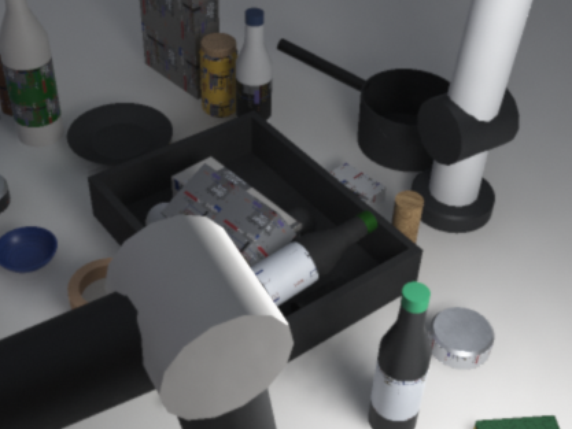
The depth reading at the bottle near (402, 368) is 96 cm.
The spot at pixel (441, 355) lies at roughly 113 cm from the camera.
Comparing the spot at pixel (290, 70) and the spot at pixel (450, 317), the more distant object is the spot at pixel (290, 70).
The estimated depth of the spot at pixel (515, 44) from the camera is 114 cm.
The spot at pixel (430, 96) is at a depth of 152 cm.
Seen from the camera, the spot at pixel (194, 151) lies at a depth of 138 cm.
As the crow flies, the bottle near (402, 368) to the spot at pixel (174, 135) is 69 cm.
